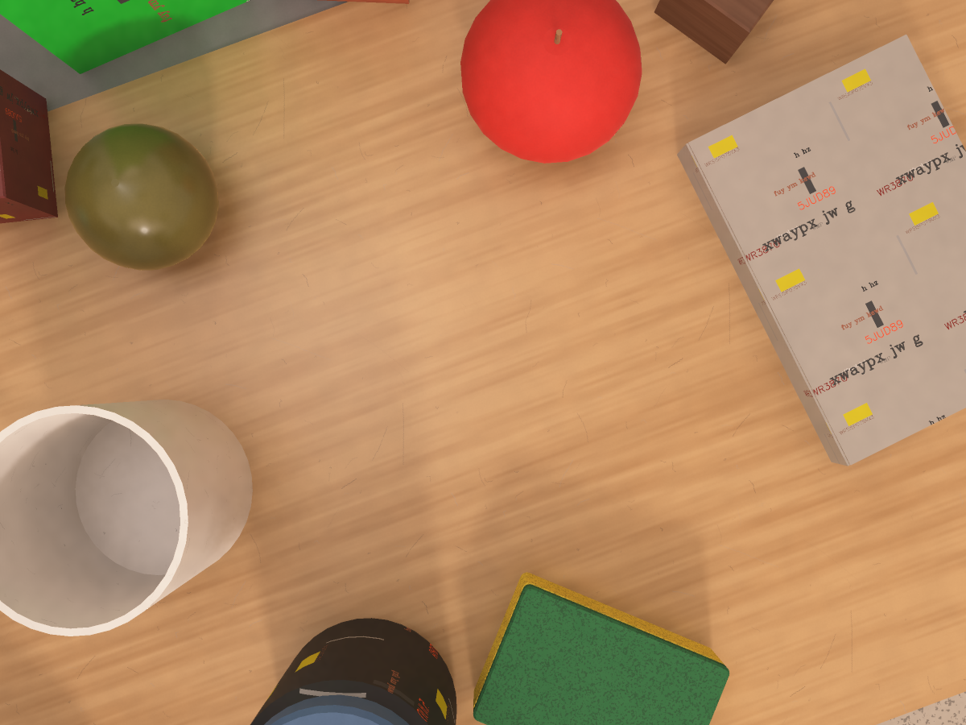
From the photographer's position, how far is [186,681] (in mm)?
460

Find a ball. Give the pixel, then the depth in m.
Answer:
(142, 196), 0.400 m

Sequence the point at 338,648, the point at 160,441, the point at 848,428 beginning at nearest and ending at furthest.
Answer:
the point at 160,441
the point at 338,648
the point at 848,428

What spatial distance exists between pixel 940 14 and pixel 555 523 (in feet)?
1.05

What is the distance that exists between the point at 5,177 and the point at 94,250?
1.94 inches

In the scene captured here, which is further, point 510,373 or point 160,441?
point 510,373

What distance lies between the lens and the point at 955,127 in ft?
1.53

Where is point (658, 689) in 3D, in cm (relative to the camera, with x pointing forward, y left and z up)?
(42.7, -8.0, -15.0)

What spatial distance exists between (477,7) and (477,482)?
0.777 feet

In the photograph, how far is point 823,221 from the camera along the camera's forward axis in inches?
17.41

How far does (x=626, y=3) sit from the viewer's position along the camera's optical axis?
466mm

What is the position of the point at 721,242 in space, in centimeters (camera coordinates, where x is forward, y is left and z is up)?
(46.3, -11.9, 5.9)

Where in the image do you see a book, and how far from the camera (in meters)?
(850, 244), 0.442 meters

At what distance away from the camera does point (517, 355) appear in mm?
463

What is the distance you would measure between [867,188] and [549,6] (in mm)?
176

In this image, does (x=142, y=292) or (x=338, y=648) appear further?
(x=142, y=292)

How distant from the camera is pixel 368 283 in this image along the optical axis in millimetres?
464

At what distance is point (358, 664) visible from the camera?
383mm

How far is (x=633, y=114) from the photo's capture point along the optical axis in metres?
0.47
